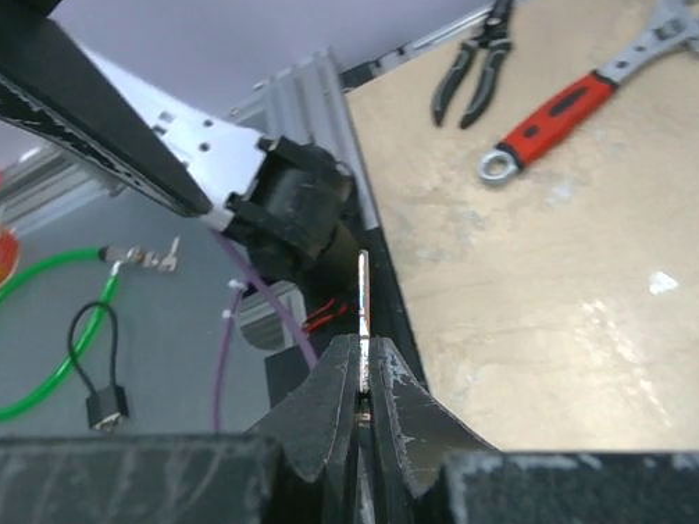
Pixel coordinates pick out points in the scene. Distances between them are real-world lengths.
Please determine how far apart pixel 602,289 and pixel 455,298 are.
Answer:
about 11.0 cm
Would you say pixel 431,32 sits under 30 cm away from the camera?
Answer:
no
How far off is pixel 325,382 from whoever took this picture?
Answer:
about 10.6 cm
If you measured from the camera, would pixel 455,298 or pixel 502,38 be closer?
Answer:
pixel 455,298
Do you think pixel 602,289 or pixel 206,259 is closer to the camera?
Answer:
pixel 602,289
